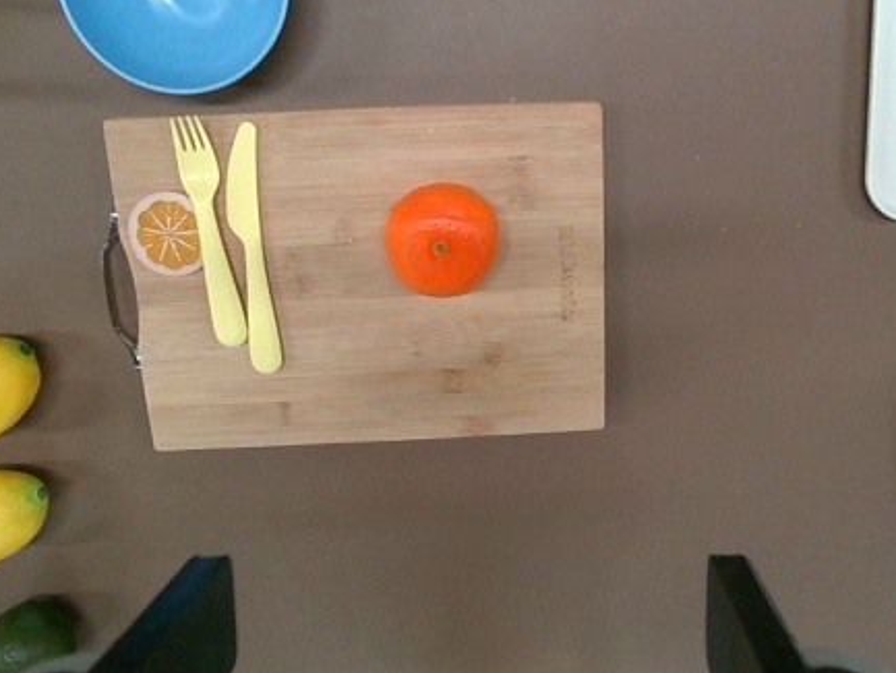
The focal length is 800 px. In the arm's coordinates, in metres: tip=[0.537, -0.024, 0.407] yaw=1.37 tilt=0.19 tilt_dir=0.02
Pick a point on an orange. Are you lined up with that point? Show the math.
Orange: pixel (441, 239)
Going straight down, the gripper lands at: (482, 217)
Gap right in the picture ≈ -0.025 m
Gap up in the picture ≈ -0.010 m
Picture right, in the arm's axes = (cos(yaw), sin(yaw)) = (cos(1.37), sin(1.37)) = (0.199, 0.980)
Picture up, in the arm's axes = (-sin(yaw), cos(yaw)) = (-0.980, 0.199)
Move = gap right * picture right + gap up * picture up = -0.025 * (0.199, 0.980) + (-0.010) * (-0.980, 0.199) = (0.005, -0.026) m
Goal = tip + move = (0.537, -0.024) + (0.005, -0.026) = (0.542, -0.050) m
Length of the move = sqrt(0.005^2 + (-0.026)^2) = 0.026 m
Lined up (within 0.02 m)? 0.026 >= 0.02, so no
